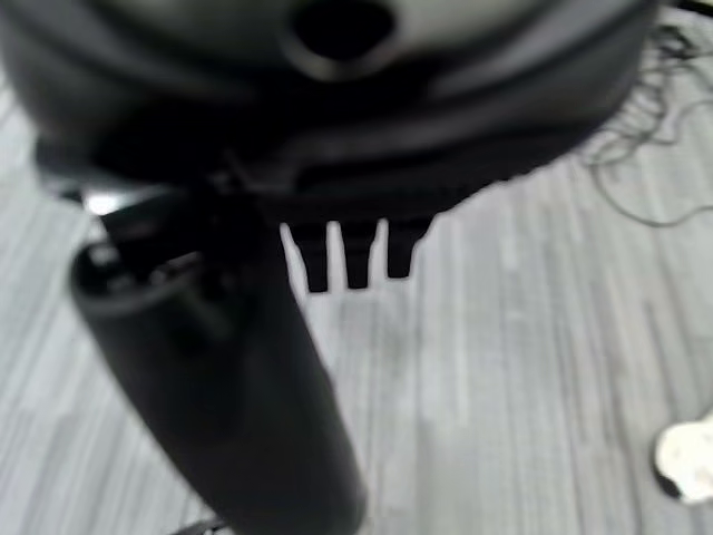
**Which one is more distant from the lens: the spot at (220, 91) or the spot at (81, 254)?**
spot at (81, 254)

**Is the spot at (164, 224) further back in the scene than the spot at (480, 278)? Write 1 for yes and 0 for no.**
0

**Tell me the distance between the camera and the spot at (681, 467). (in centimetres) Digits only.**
66.9

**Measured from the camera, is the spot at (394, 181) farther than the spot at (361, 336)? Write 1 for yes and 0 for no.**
0

